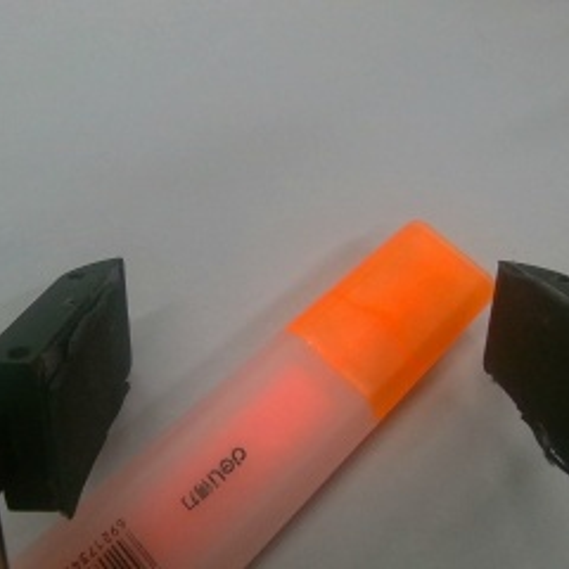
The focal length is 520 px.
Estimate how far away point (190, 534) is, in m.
0.077
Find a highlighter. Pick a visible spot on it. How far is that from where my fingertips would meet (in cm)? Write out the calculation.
Where the fingertips would meet: pixel (300, 318), depth ≈ 11.4 cm
Highlighter: pixel (197, 503), depth ≈ 7.9 cm
Ahead = object depth − fingertip depth = 7.9 − 11.4 = -3.5 cm
Right of the fingertips ≈ -1.9 cm
Down from the fingertips ≈ 2.6 cm
Total distance = √(ahead² + right² + down²) = √((-3.5)² + (-1.9)² + 2.6²) = 4.8 cm
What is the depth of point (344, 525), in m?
0.093
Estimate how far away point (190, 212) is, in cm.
12.6
